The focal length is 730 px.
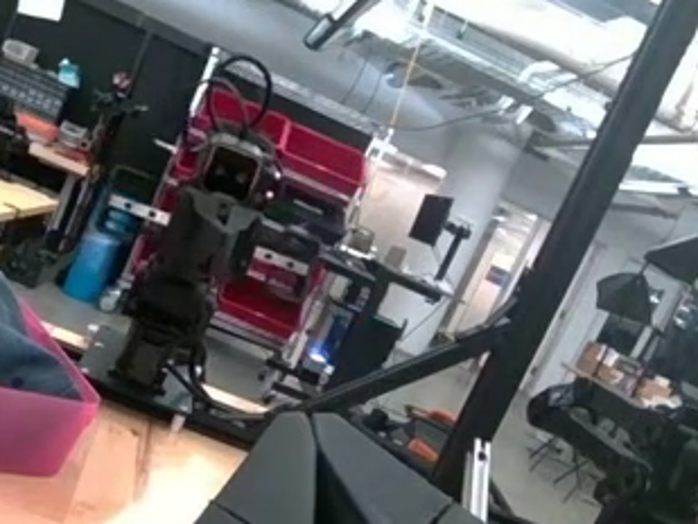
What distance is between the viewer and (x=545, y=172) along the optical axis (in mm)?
5162

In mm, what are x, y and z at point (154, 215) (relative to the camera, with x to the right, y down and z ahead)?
(-166, -39, 611)

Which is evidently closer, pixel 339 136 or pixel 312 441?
pixel 312 441

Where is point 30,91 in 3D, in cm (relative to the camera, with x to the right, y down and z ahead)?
(-217.3, -116.9, 483.4)

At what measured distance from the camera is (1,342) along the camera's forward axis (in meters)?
0.521

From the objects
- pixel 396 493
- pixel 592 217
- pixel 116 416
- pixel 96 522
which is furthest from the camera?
pixel 592 217

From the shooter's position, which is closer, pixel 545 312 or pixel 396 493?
pixel 396 493

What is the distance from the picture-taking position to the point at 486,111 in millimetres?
5183

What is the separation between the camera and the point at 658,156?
197.25 inches

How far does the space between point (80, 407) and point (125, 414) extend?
22.0 cm

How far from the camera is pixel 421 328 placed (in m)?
4.852

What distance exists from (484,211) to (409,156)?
620mm

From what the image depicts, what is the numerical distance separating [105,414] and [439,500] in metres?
0.693

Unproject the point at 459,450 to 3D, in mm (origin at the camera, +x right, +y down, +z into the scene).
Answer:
(124, 217, 848)

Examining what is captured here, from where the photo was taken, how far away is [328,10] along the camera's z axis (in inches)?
204.09

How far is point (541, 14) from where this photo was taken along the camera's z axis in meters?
4.799

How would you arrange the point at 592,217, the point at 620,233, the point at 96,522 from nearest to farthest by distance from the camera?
the point at 96,522 < the point at 592,217 < the point at 620,233

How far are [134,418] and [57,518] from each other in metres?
0.247

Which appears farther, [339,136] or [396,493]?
[339,136]

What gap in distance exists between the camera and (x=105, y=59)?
4.889 meters

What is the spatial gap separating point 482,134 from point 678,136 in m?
1.187

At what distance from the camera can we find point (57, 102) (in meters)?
4.844

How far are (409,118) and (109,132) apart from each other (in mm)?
2045
